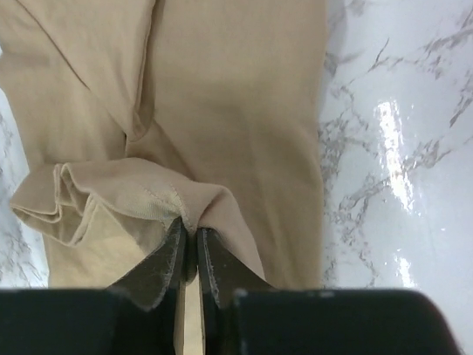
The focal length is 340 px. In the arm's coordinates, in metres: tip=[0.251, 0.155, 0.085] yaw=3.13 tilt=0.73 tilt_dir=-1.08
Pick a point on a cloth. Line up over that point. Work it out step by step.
Cloth: at (183, 70)
Going straight down, the gripper lands at: (192, 227)
Gap right in the picture ≈ -0.032 m
Gap up in the picture ≈ 0.071 m
Picture right, in the arm's axes = (cos(yaw), sin(yaw)) = (cos(3.13), sin(3.13)) = (-1.000, 0.012)
Picture up, in the arm's axes = (-sin(yaw), cos(yaw)) = (-0.012, -1.000)
Move = gap right × picture right + gap up × picture up = -0.032 × (-1.000, 0.012) + 0.071 × (-0.012, -1.000) = (0.031, -0.071) m
New position = tip + move = (0.251, 0.155) + (0.031, -0.071) = (0.282, 0.084) m
Distance to move = √(0.031² + (-0.071)²) = 0.077 m
Lined up already (within 0.02 m)? 0.077 ≥ 0.02, so no
